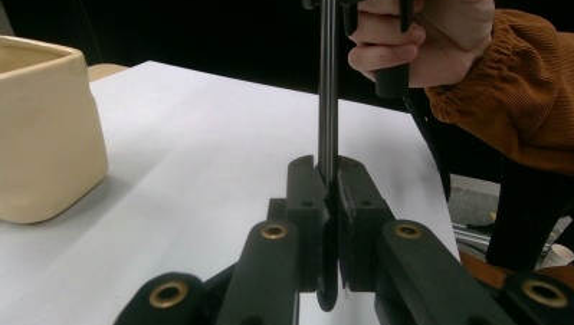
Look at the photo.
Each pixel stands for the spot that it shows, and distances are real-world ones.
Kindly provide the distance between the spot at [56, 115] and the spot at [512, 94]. 33.9cm.
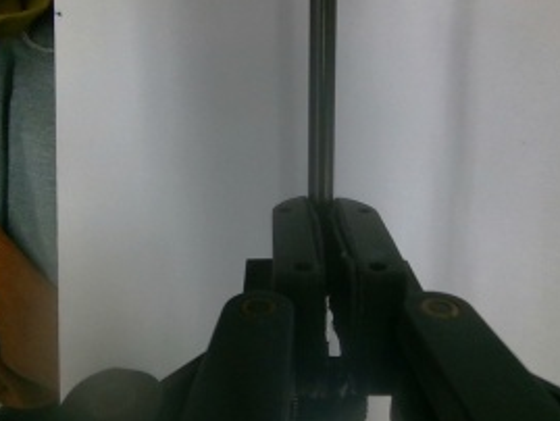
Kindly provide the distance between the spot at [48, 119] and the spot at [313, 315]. 23.5cm.
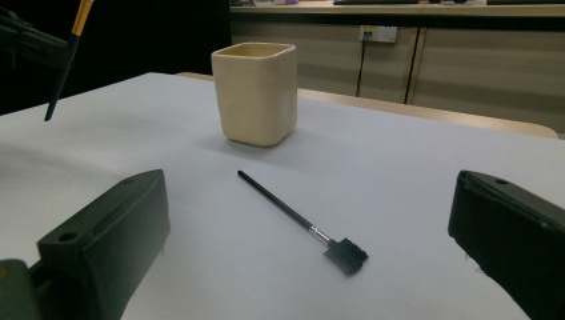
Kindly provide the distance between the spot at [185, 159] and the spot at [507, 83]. 143.3cm.
